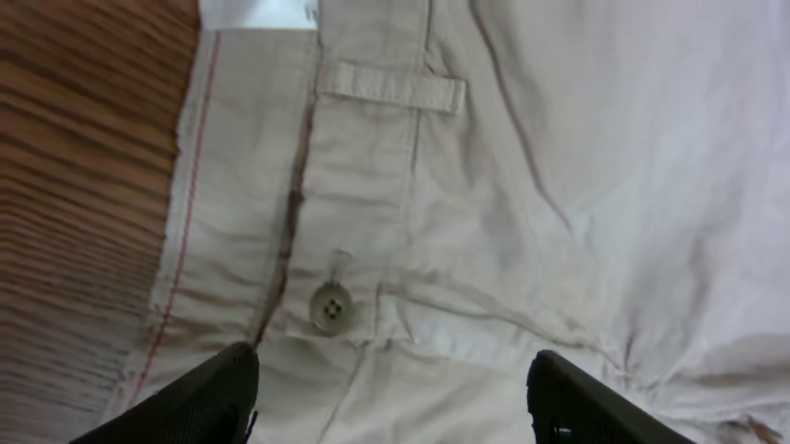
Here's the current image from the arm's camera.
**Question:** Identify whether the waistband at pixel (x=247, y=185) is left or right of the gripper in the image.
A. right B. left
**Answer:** B

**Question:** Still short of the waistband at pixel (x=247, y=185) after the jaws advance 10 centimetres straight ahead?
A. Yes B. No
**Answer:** B

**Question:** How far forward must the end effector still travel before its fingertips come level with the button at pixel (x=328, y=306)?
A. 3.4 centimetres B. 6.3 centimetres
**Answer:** B

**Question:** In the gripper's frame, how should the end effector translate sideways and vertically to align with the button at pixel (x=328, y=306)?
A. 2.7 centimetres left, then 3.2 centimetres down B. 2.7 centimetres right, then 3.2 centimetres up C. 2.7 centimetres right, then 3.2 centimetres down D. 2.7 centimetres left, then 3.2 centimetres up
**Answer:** A

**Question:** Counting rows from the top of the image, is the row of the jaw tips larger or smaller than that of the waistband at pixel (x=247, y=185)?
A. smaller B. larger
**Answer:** B

